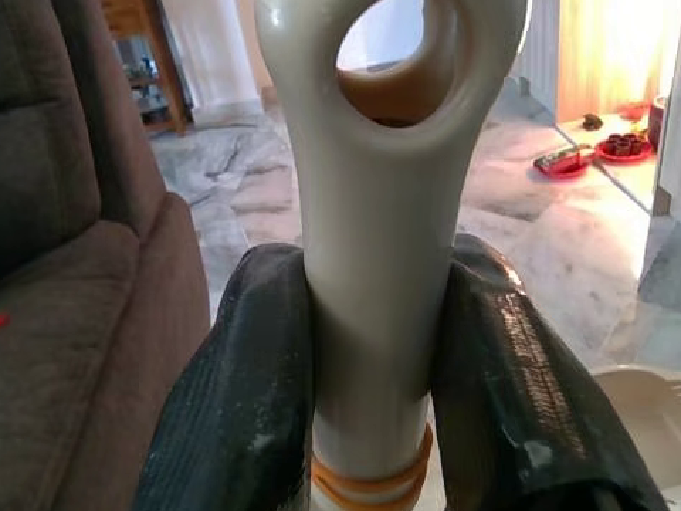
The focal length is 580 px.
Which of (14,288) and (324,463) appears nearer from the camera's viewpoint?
(324,463)

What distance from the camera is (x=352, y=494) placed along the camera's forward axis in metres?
0.106

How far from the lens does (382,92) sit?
7.2 cm

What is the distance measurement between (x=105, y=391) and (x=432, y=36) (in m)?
0.674

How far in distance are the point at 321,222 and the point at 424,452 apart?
0.182ft

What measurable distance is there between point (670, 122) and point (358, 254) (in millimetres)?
1617

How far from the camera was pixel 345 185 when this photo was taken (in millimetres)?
67

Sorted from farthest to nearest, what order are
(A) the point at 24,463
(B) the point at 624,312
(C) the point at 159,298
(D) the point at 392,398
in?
(B) the point at 624,312 → (C) the point at 159,298 → (A) the point at 24,463 → (D) the point at 392,398

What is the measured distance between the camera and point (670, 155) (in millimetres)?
1455

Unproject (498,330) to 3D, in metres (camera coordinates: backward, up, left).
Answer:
(-0.070, -0.009, -0.019)

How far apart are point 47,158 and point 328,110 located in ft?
2.805

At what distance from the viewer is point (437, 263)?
2.97 inches

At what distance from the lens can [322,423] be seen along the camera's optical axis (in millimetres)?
97

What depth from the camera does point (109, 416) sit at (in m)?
0.652

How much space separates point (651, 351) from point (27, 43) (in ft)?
4.103

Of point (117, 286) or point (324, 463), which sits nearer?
point (324, 463)

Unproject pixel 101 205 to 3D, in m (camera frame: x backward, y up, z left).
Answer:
(-0.868, 0.077, 0.364)

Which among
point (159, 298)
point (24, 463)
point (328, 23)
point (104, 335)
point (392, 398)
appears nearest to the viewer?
point (328, 23)

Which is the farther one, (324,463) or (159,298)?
(159,298)

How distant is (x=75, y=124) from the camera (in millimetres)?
819

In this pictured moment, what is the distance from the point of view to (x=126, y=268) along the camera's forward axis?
0.814m

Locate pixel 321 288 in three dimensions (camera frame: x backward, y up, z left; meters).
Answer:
(-0.078, -0.004, 0.003)
